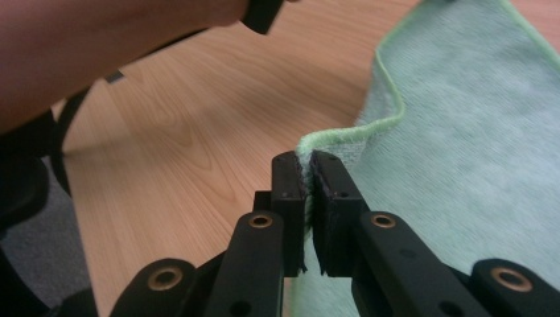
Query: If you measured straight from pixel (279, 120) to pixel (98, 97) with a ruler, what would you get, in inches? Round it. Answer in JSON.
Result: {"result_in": 9}
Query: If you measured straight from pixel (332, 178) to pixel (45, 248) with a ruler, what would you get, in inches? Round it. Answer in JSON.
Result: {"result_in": 50}
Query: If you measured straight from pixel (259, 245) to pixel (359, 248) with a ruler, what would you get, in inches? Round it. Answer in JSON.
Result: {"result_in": 1}
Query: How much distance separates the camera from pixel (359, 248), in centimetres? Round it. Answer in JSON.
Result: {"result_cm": 7}
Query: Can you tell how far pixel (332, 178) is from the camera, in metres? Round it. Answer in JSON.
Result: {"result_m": 0.09}
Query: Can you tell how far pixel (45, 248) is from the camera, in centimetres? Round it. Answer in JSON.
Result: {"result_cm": 100}
